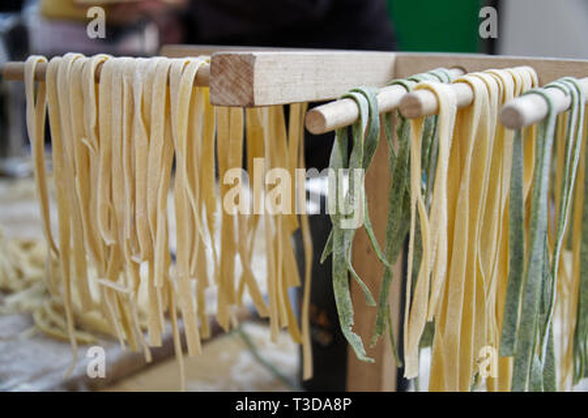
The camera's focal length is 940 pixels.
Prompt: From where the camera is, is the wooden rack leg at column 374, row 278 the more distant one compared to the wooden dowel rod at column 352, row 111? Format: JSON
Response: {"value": true}

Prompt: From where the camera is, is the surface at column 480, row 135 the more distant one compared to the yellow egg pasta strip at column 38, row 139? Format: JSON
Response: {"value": false}

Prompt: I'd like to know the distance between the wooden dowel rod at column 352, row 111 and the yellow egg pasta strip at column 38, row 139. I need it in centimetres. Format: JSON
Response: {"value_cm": 30.7}

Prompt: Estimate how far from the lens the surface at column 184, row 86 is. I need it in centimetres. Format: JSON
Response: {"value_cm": 70.8}

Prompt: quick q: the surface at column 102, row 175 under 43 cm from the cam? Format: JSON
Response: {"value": false}

